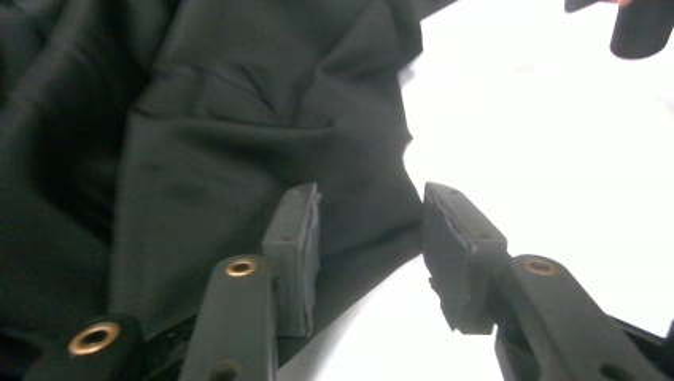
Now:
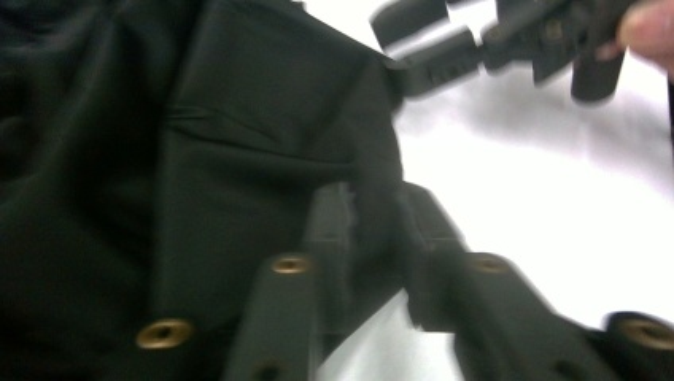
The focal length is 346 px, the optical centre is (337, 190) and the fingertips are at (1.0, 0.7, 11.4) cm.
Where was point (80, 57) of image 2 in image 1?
[57, 14]
